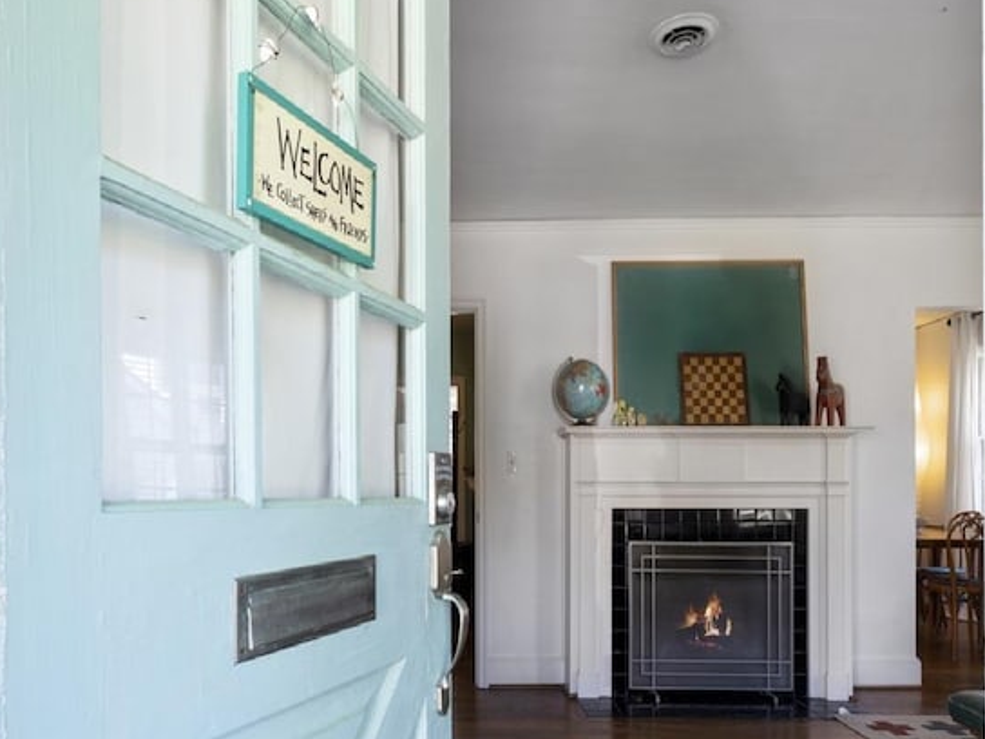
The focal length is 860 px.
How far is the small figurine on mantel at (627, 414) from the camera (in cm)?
443.4
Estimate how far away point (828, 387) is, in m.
4.316
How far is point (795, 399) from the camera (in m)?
4.418
